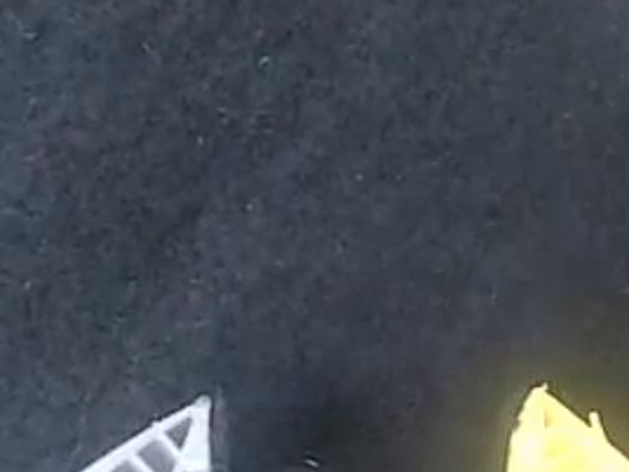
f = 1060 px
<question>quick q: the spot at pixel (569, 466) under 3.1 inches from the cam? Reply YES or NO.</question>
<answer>NO</answer>
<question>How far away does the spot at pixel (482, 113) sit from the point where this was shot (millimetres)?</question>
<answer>155 millimetres</answer>
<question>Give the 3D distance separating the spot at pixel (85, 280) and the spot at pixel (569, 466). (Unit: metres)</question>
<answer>0.069 metres</answer>
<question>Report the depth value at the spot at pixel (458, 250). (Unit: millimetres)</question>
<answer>152 millimetres</answer>
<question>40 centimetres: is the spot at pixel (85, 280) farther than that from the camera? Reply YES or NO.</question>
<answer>NO</answer>
